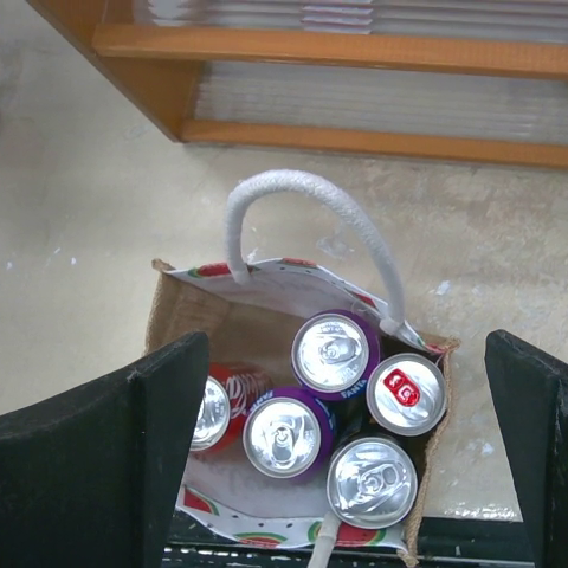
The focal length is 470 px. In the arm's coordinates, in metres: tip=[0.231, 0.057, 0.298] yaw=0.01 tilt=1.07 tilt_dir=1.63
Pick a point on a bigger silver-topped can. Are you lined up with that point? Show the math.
Bigger silver-topped can: pixel (372, 482)
Spot straight below the gripper: (374, 356)
Error right in the picture ≈ -0.001 m
Error up in the picture ≈ -0.075 m
Picture right, in the arm's axes = (cos(yaw), sin(yaw)) = (cos(0.01), sin(0.01)) = (1.000, 0.010)
Picture up, in the arm's axes = (-sin(yaw), cos(yaw)) = (-0.010, 1.000)
Move = error right × picture right + error up × picture up = -0.001 × (1.000, 0.010) + (-0.075) × (-0.010, 1.000) = (0.000, -0.075) m
New position = tip + move = (0.231, 0.057) + (0.000, -0.075) = (0.231, -0.018) m
Distance to move = √(0.000² + (-0.075)²) = 0.075 m
Lined up (within 0.02 m)? 0.075 ≥ 0.02, so no
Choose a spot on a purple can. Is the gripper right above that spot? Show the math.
Purple can: pixel (335, 346)
Spot straight below the gripper: (374, 356)
Error right in the picture ≈ -0.026 m
Error up in the picture ≈ 0.007 m
Picture right, in the arm's axes = (cos(yaw), sin(yaw)) = (cos(0.01), sin(0.01)) = (1.000, 0.010)
Picture up, in the arm's axes = (-sin(yaw), cos(yaw)) = (-0.010, 1.000)
Move = error right × picture right + error up × picture up = -0.026 × (1.000, 0.010) + 0.007 × (-0.010, 1.000) = (-0.026, 0.007) m
New position = tip + move = (0.231, 0.057) + (-0.026, 0.007) = (0.205, 0.064) m
Distance to move = √((-0.026)² + 0.007²) = 0.027 m
Lined up (within 0.02 m)? 0.027 ≥ 0.02, so no
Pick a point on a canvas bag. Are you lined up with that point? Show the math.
Canvas bag: pixel (251, 308)
Spot straight below the gripper: (374, 356)
Error right in the picture ≈ -0.122 m
Error up in the picture ≈ 0.051 m
Picture right, in the arm's axes = (cos(yaw), sin(yaw)) = (cos(0.01), sin(0.01)) = (1.000, 0.010)
Picture up, in the arm's axes = (-sin(yaw), cos(yaw)) = (-0.010, 1.000)
Move = error right × picture right + error up × picture up = -0.122 × (1.000, 0.010) + 0.051 × (-0.010, 1.000) = (-0.123, 0.050) m
New position = tip + move = (0.231, 0.057) + (-0.123, 0.050) = (0.108, 0.107) m
Distance to move = √((-0.123)² + 0.050²) = 0.133 m
Lined up (within 0.02 m)? 0.133 ≥ 0.02, so no
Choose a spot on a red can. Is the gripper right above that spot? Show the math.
Red can: pixel (236, 385)
Spot straight below the gripper: (374, 356)
Error right in the picture ≈ -0.101 m
Error up in the picture ≈ -0.019 m
Picture right, in the arm's axes = (cos(yaw), sin(yaw)) = (cos(0.01), sin(0.01)) = (1.000, 0.010)
Picture up, in the arm's axes = (-sin(yaw), cos(yaw)) = (-0.010, 1.000)
Move = error right × picture right + error up × picture up = -0.101 × (1.000, 0.010) + (-0.019) × (-0.010, 1.000) = (-0.101, -0.020) m
New position = tip + move = (0.231, 0.057) + (-0.101, -0.020) = (0.130, 0.037) m
Distance to move = √((-0.101)² + (-0.020)²) = 0.103 m
Lined up (within 0.02 m)? 0.103 ≥ 0.02, so no
